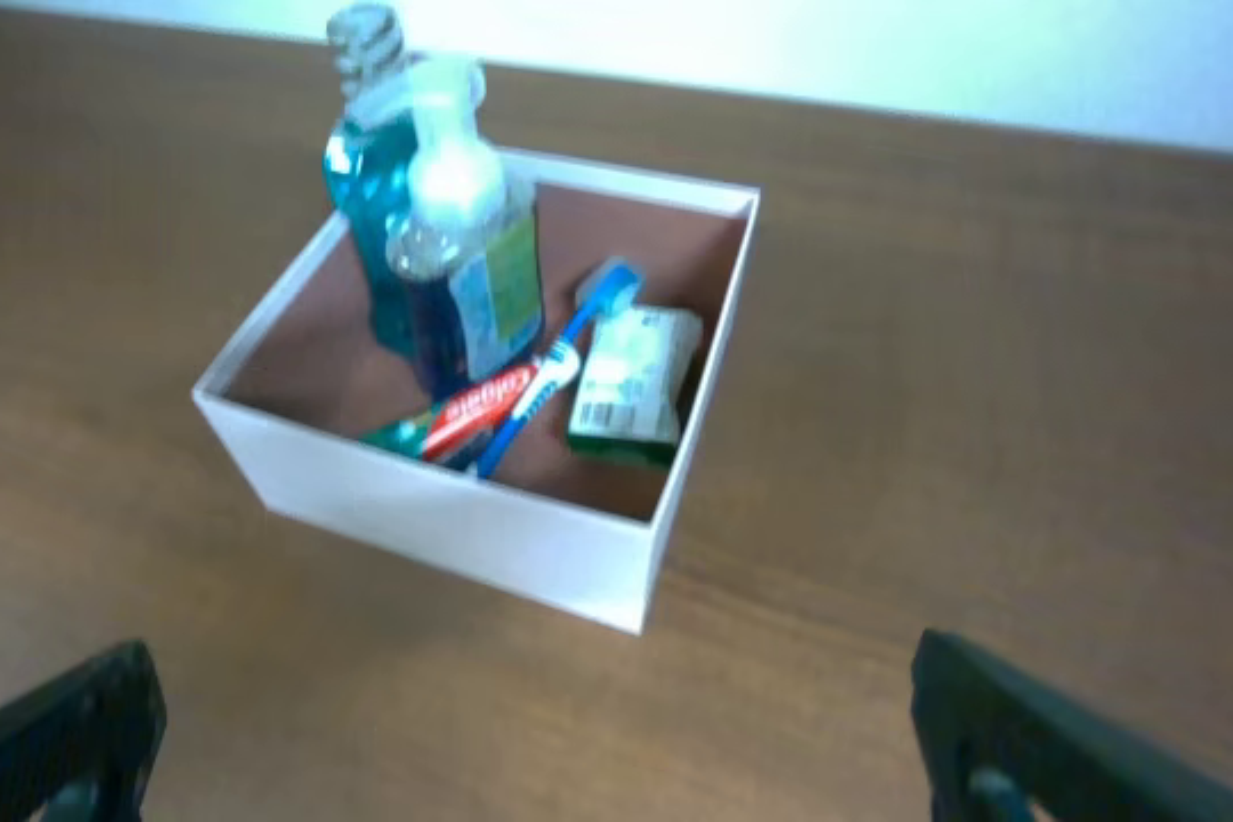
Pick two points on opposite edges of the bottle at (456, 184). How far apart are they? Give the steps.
True size ≈ 15.4 cm
Edge pixels: (446, 61), (473, 382)
Size in the image = √((473 - 446)² + (382 - 61)²) = 322 px
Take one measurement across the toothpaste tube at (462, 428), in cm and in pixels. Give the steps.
True size ≈ 3.1 cm
Edge pixels: (449, 401), (475, 456)
Size in the image = √((475 - 449)² + (456 - 401)²) = 61 px
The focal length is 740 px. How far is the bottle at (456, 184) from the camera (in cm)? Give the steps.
Distance = focal length · true size / size in the image = 740 · 15.4 / 322 = 35.4 cm
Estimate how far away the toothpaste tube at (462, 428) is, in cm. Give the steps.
Distance = focal length · true size / size in the image = 740 · 3.1 / 61 = 37.6 cm
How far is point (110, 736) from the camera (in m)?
0.086
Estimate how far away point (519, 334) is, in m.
0.397
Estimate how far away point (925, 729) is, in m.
0.087
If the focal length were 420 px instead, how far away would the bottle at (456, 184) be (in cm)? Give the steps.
Distance = focal length · true size / size in the image = 420 · 15.4 / 322 = 20.1 cm
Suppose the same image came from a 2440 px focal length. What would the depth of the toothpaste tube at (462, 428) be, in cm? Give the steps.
Distance = focal length · true size / size in the image = 2440 · 3.1 / 61 = 124.0 cm
